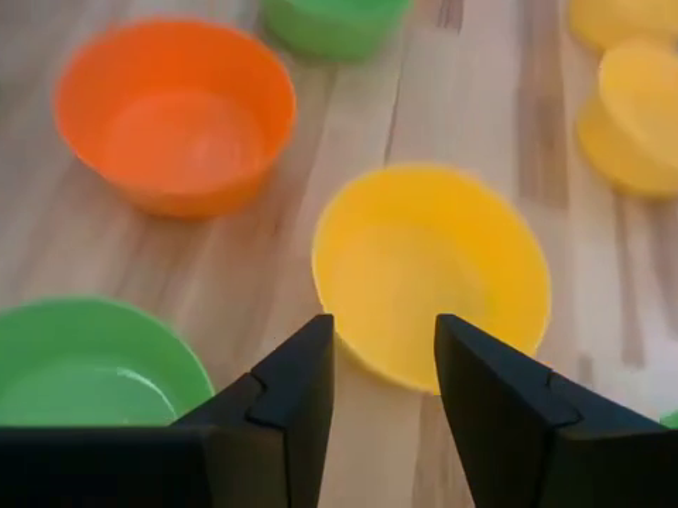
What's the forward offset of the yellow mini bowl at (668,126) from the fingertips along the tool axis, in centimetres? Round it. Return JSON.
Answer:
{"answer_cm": 27}
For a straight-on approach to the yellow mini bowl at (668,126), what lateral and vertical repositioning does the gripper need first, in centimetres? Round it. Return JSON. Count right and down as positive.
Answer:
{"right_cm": 24, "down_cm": -3}
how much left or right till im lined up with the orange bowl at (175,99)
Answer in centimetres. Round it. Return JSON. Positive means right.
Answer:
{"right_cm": -12}
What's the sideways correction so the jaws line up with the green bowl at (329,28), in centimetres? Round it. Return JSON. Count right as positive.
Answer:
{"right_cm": -2}
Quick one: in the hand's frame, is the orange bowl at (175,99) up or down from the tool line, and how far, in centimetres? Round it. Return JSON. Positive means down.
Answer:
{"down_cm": -5}
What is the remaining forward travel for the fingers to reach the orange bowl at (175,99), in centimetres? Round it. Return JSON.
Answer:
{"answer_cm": 21}
